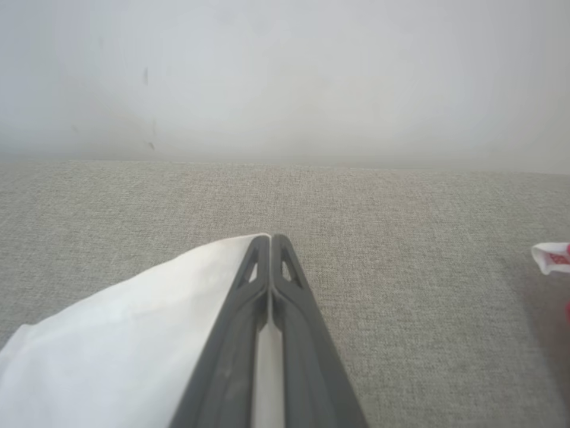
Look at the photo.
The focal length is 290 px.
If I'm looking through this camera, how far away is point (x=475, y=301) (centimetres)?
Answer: 11.9 centimetres
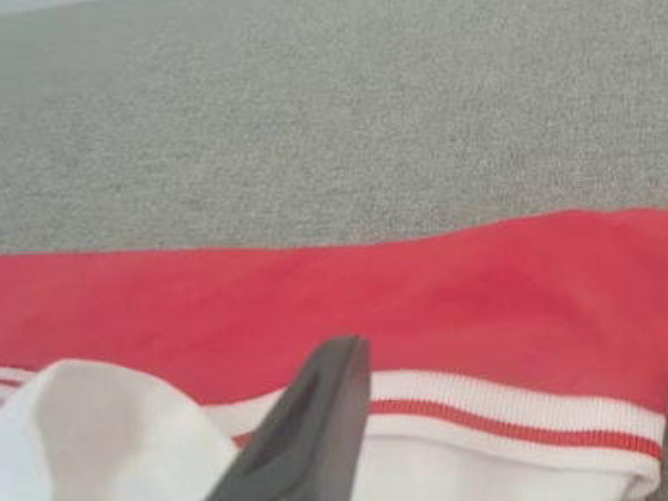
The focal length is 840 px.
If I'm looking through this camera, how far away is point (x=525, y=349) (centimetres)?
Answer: 18.4 centimetres
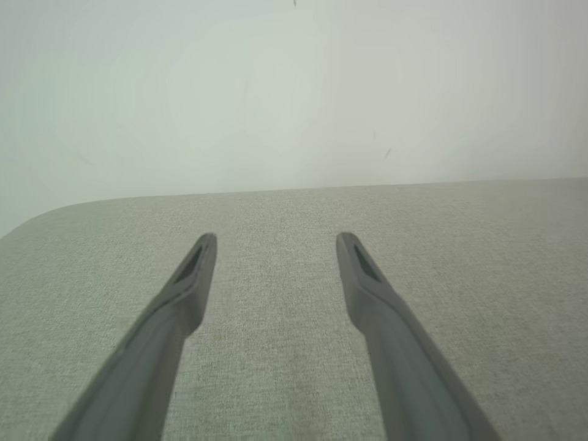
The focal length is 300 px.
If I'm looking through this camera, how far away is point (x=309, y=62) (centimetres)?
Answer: 52.4 centimetres
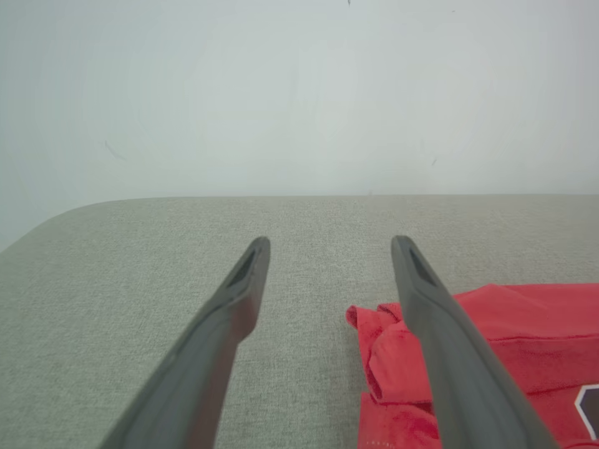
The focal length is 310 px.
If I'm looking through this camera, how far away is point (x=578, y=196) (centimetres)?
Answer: 42.9 centimetres
